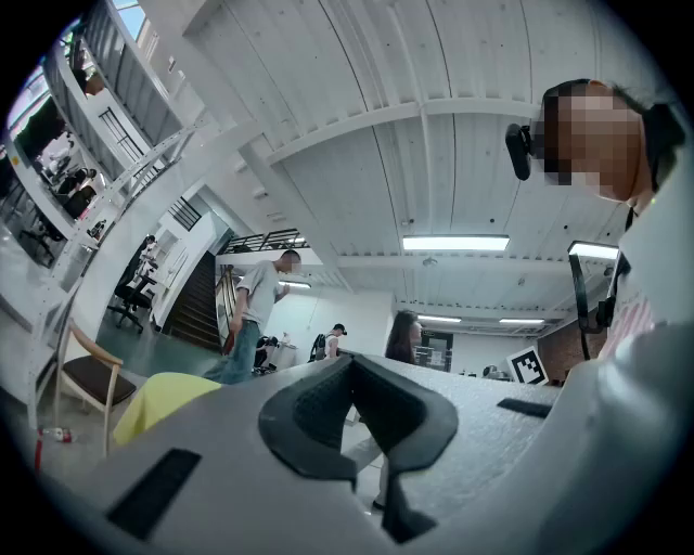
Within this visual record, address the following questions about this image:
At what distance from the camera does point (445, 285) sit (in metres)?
3.095

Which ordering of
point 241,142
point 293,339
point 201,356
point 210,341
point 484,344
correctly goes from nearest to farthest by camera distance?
point 241,142 → point 201,356 → point 210,341 → point 293,339 → point 484,344

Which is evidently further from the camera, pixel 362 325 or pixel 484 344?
pixel 484 344

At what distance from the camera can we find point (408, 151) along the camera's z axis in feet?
4.256

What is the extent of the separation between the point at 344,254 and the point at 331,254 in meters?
0.270

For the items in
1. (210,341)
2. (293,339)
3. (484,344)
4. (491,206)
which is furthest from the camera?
(484,344)

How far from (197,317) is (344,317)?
11.027 feet

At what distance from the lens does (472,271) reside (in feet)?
8.123

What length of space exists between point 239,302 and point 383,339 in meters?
2.945

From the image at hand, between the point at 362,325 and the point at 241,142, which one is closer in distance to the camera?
the point at 241,142

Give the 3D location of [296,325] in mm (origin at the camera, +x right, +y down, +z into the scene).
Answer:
(-1334, 1265, 4106)

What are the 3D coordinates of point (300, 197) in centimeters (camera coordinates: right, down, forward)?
(-65.4, -110.6, 213.0)

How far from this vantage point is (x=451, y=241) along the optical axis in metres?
1.573

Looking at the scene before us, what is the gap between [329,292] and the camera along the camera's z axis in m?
4.367

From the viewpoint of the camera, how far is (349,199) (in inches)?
79.57

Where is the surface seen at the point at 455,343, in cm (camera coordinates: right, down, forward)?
(366.9, 224.9, 484.3)

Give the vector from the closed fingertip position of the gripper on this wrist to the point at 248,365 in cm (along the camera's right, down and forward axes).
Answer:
(-85.3, 70.6, 108.3)

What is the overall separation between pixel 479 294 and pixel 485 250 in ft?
4.814

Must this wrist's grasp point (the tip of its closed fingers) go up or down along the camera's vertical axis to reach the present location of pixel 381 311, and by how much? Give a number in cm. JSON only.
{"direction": "down", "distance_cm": 73.5}

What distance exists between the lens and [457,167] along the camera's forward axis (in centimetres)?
125.9

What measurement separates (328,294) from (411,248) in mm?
2891

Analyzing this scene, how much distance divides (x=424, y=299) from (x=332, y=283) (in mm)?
2395

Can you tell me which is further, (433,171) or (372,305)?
(372,305)

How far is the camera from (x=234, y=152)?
17.525ft

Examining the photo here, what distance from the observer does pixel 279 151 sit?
1442mm

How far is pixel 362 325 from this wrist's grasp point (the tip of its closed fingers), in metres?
3.705

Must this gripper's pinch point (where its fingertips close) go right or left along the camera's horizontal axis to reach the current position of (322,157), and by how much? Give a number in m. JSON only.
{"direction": "left", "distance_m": 0.288}
